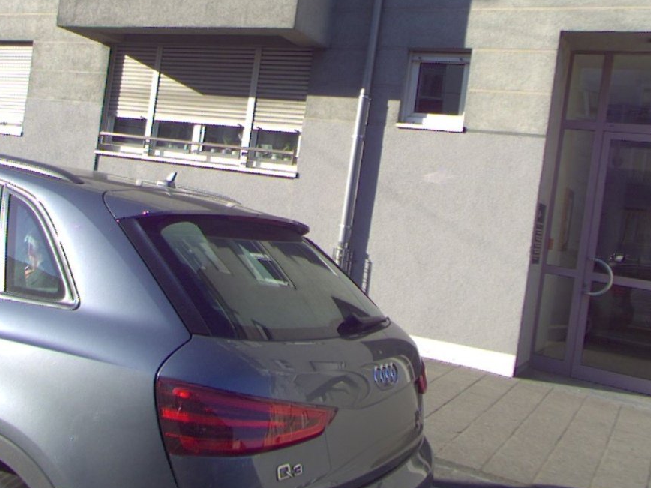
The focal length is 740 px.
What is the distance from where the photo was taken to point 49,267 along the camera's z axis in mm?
2572

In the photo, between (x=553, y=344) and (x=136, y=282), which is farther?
(x=553, y=344)

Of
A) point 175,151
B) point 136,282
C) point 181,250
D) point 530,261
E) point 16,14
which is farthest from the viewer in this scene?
point 16,14

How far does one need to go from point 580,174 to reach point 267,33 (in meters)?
4.76

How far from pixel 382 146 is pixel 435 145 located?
592mm

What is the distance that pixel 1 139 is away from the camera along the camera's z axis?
10772 millimetres

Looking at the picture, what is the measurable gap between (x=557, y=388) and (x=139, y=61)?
21.3ft

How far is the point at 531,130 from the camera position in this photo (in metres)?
7.54

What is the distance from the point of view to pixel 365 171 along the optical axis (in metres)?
8.28

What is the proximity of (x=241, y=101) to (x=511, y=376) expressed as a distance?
4403 millimetres

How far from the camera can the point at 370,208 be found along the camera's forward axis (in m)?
8.23

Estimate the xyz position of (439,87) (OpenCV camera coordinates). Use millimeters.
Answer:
(1725, -2314, 11436)

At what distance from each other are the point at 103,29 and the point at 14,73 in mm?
2649

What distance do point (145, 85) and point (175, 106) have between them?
22.6 inches

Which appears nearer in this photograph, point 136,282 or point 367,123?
point 136,282

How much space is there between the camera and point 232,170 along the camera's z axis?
29.6 feet

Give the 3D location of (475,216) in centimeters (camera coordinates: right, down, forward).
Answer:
(152, -28, 776)

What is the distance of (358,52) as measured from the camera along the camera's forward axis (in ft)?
27.3

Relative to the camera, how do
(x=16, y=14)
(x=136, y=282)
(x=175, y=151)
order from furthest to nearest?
(x=16, y=14) → (x=175, y=151) → (x=136, y=282)

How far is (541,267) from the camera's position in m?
8.03

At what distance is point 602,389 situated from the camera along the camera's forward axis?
779 centimetres

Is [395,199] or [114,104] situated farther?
[114,104]

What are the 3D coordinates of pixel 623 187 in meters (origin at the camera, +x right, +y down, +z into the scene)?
(4.65, -0.87, 12.08)
